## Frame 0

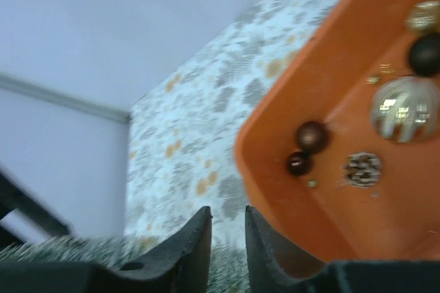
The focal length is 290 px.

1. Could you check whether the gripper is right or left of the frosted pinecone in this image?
Left
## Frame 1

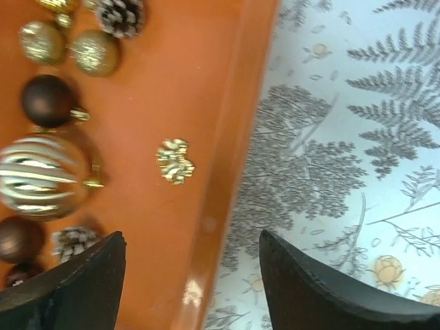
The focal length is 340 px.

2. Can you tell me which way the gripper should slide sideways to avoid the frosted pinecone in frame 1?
Right
